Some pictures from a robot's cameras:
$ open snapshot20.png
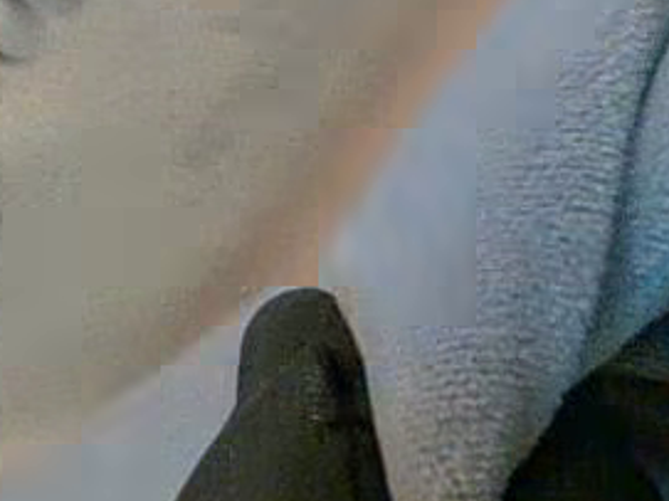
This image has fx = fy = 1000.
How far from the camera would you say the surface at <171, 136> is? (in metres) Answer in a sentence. The depth is 0.607 metres.
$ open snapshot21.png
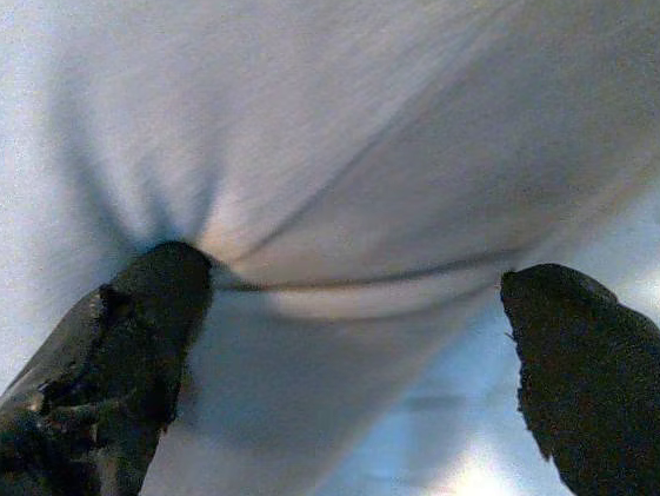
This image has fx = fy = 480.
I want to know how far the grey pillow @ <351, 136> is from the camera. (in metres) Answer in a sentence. It's 0.078 metres away.
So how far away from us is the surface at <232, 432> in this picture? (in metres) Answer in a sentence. It's 0.110 metres away.
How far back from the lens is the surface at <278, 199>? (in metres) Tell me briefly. Roughly 0.086 metres.
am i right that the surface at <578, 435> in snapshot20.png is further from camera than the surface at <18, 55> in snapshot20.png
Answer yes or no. No.
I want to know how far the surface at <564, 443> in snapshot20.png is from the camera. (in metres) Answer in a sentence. I'd estimate 0.066 metres.
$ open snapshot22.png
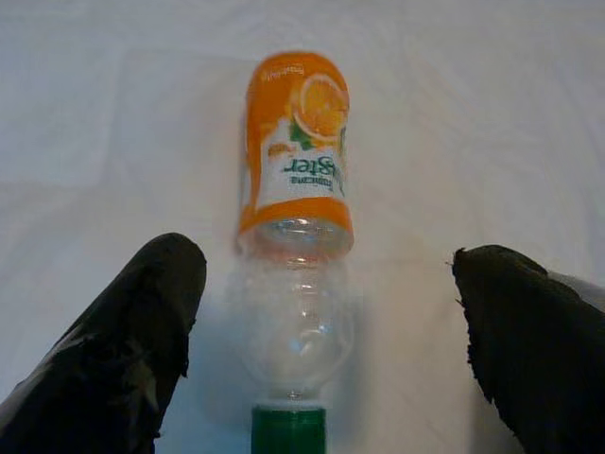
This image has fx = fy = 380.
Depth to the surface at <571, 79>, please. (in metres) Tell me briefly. 0.344 metres, roughly.
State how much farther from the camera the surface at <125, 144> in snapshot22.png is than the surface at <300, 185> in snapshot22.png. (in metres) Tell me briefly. Around 0.041 metres deeper.
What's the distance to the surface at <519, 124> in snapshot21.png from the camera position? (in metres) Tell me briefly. Close to 0.081 metres.
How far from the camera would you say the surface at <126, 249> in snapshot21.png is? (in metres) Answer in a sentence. I'd estimate 0.093 metres.
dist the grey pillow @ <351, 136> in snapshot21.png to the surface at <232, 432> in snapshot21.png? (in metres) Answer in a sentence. It comes to 0.074 metres.
